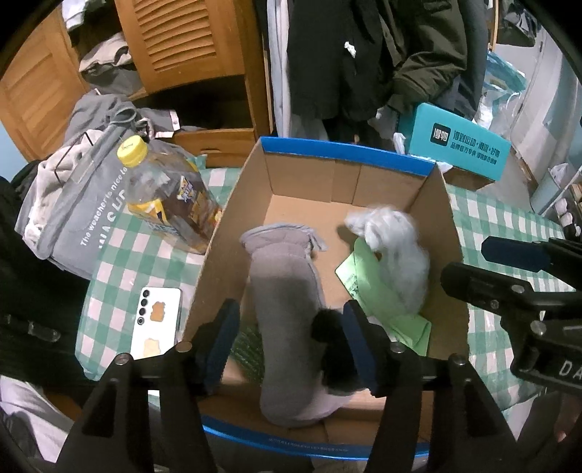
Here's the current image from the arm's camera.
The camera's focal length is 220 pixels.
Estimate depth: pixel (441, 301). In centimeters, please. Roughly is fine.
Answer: 18 cm.
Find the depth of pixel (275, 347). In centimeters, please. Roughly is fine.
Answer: 17 cm.
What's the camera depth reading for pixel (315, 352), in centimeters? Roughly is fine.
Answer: 18 cm.
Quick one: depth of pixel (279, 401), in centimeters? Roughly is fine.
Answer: 15 cm.
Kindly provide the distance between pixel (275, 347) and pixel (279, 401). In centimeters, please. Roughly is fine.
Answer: 5 cm.
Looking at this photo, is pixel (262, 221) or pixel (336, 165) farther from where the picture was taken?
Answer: Pixel (262, 221).
